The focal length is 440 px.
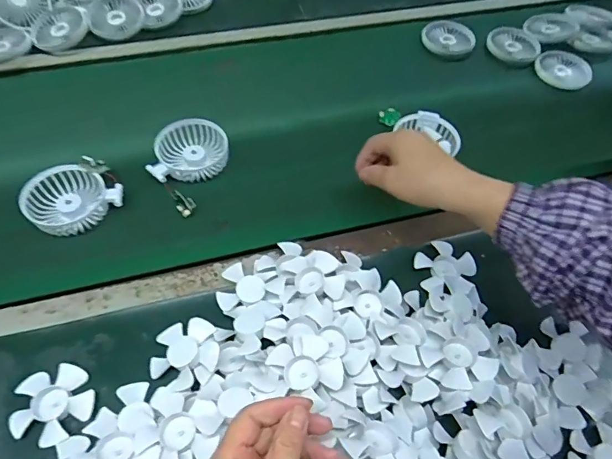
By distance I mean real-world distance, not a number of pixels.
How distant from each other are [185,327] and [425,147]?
0.295 meters

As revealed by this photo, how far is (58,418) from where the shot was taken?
397mm

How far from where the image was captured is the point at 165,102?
2.548ft

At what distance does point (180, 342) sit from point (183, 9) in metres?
0.622

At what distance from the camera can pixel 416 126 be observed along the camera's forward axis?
2.095 feet

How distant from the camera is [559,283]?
349 mm

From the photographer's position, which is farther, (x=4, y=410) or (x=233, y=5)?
(x=233, y=5)

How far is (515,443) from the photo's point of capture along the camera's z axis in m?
0.362

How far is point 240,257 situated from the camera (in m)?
0.510

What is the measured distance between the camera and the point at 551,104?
76.4cm

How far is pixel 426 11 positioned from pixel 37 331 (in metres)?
0.825

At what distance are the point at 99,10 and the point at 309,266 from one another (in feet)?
1.996

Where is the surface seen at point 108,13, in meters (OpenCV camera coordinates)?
(-0.322, -0.350, 0.758)

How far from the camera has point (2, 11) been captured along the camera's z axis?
74.3 centimetres

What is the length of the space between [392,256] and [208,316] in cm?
22.2

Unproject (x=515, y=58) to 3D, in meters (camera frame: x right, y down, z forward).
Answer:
(0.365, -0.294, 0.776)

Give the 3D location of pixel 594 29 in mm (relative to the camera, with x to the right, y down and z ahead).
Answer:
(527, -361, 810)

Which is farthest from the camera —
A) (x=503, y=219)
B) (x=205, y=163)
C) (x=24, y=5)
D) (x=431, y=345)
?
(x=24, y=5)

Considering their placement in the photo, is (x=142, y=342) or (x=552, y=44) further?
(x=552, y=44)

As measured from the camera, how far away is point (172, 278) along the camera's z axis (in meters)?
0.494

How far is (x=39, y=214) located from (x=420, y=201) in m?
0.433

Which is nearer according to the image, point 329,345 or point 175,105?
point 329,345

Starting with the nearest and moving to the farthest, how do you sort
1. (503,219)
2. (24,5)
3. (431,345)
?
(503,219)
(431,345)
(24,5)
